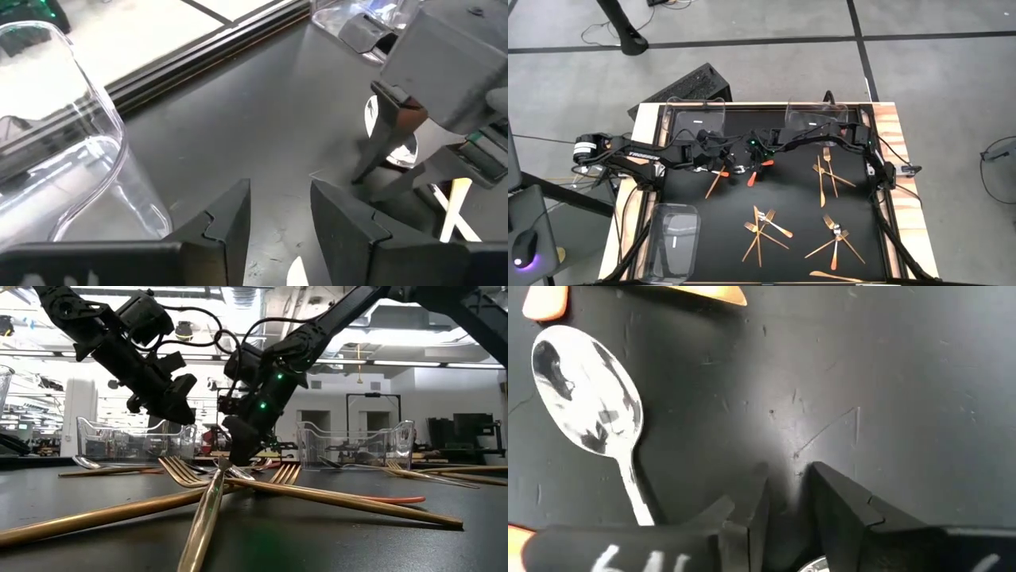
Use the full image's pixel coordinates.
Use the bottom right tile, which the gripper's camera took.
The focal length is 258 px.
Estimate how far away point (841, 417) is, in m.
0.111
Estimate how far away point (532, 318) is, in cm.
10.8
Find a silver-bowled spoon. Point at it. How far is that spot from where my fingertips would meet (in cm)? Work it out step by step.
Where the fingertips would meet: pixel (791, 474), depth ≈ 10.9 cm
Silver-bowled spoon: pixel (588, 398), depth ≈ 10.7 cm
Forward = object depth − fingertip depth = 10.7 − 10.9 = -0.2 cm
Right of the fingertips ≈ -8.5 cm
Down from the fingertips ≈ -3.2 cm
Total distance = √(forward² + right² + down²) = √((-0.2)² + (-8.5)² + (-3.2)²) = 9.1 cm
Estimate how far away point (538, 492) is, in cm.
10.1
